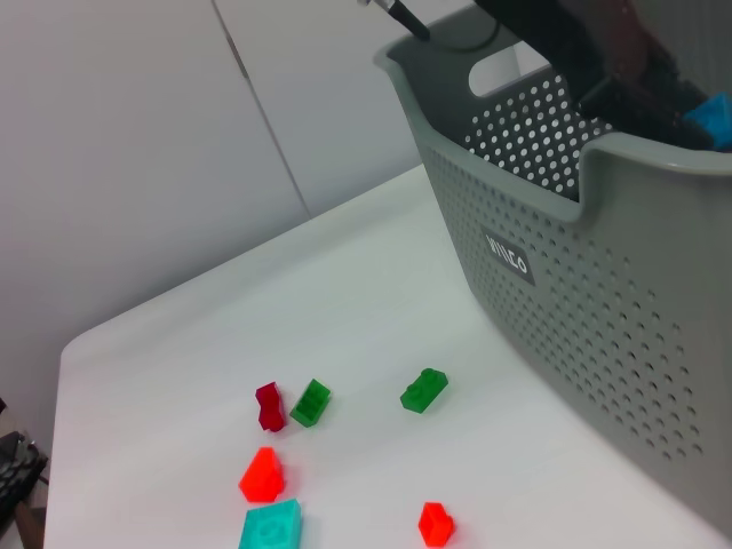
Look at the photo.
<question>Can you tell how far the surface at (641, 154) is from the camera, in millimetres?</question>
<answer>205 millimetres.</answer>
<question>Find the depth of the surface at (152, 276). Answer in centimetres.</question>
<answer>79.2 centimetres.</answer>
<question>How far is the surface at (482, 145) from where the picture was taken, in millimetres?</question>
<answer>523 millimetres.</answer>
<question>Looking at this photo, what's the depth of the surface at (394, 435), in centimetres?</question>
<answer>44.0 centimetres.</answer>
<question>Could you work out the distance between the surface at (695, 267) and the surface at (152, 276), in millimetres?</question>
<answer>672 millimetres.</answer>
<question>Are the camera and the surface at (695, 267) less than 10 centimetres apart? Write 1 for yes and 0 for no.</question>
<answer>0</answer>
